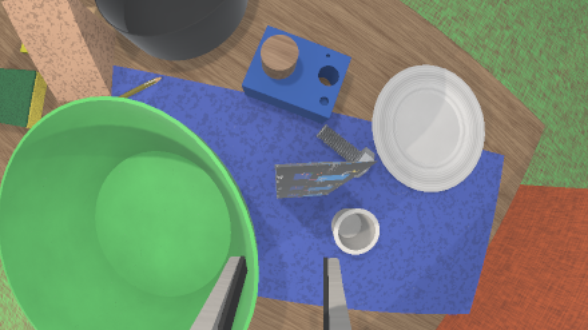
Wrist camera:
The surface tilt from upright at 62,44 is 31°.
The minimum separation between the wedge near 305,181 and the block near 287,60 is 4.5 cm.
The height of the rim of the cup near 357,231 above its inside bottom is 4.2 cm.
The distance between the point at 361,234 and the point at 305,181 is 16.8 cm.
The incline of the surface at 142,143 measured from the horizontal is 68°.
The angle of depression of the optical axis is 86°.
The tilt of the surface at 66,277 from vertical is 15°.
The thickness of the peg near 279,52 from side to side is 3.6 cm.
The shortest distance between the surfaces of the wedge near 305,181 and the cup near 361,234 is 2.5 cm.
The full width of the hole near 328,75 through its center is 2.3 cm.
